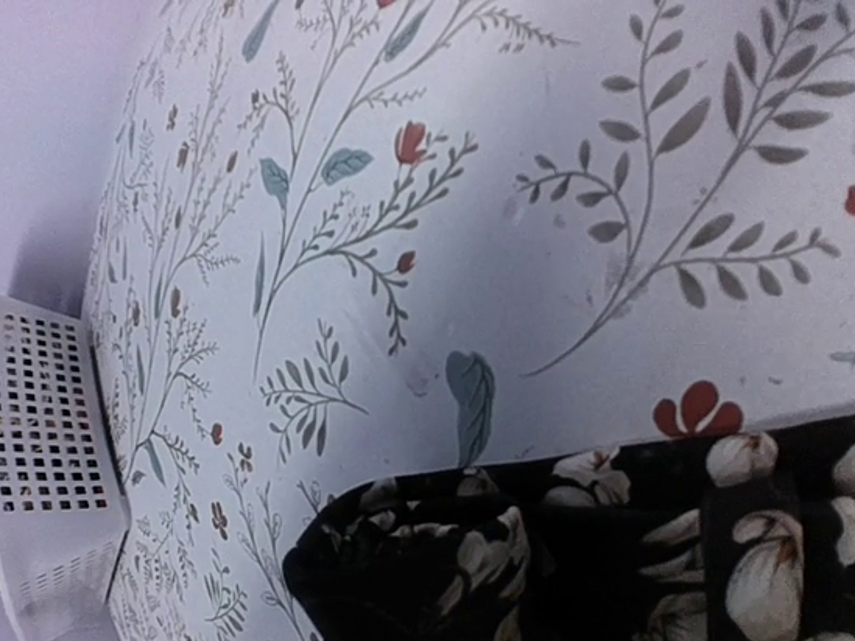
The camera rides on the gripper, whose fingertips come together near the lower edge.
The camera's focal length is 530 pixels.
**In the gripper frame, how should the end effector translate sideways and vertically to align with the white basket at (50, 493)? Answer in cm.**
Left 25.5 cm, down 10.6 cm.

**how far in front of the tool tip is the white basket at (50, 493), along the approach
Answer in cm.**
Approximately 14.8 cm.

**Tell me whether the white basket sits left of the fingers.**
yes

